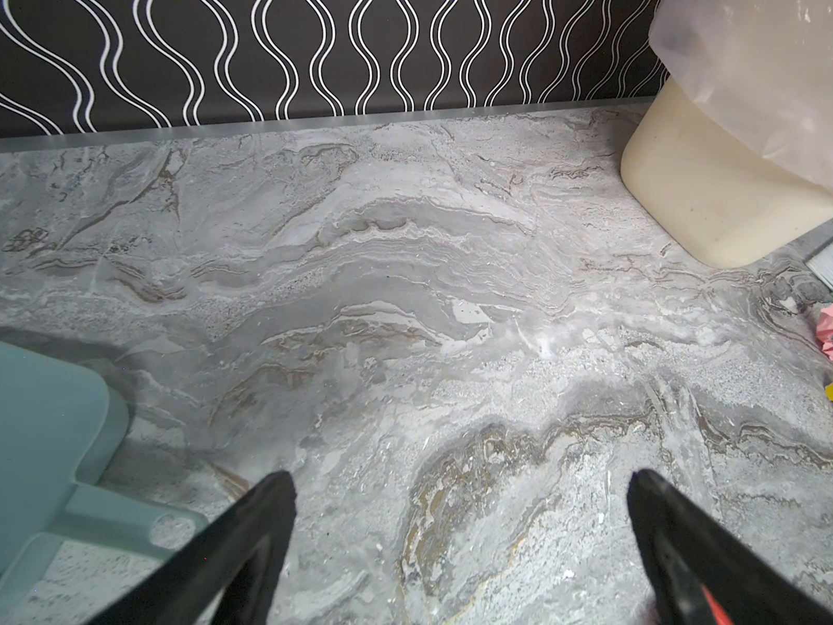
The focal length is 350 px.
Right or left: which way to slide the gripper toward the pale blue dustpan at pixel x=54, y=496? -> Left, as far as I can tell.
